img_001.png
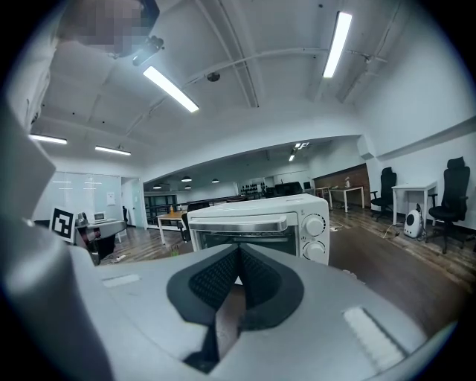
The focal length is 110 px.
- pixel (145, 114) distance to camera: 6.9 ft
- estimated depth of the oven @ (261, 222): 0.8 ft
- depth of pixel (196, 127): 10.2 ft
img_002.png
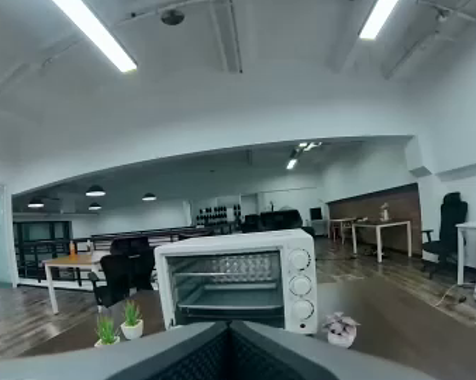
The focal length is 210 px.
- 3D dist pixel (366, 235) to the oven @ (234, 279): 17.1 ft
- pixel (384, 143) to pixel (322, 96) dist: 5.6 ft
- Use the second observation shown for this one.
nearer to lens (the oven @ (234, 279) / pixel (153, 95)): the oven @ (234, 279)
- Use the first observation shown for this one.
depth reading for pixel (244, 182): 15.1 ft
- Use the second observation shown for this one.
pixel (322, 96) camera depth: 9.7 ft
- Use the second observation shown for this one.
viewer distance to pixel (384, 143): 11.9 ft
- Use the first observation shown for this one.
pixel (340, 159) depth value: 9.8 ft
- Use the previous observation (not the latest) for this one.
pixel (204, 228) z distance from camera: 1.0 ft
